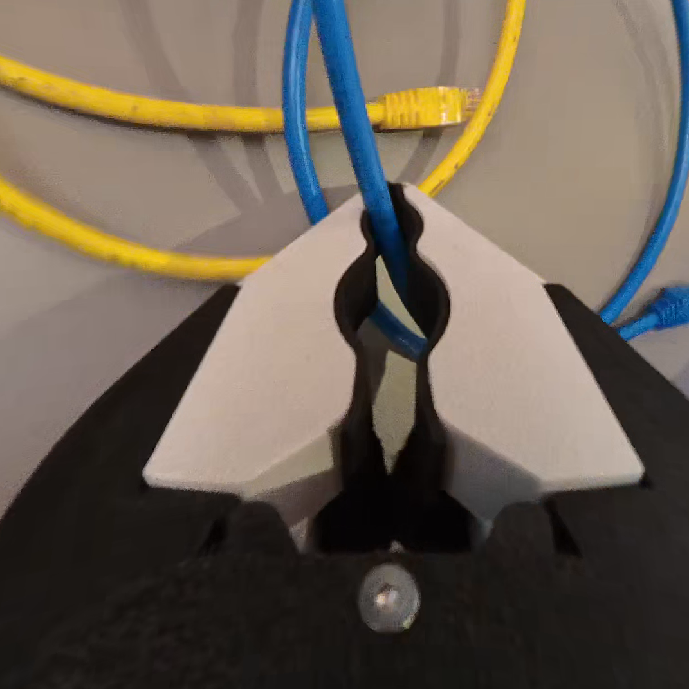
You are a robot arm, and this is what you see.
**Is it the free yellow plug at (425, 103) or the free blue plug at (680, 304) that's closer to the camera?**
free yellow plug

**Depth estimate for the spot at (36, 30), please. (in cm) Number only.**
12.0

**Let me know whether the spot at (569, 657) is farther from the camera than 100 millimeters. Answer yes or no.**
no

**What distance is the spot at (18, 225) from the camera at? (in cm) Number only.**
12.7

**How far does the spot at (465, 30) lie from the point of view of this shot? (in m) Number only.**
0.158

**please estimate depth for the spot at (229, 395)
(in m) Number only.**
0.080

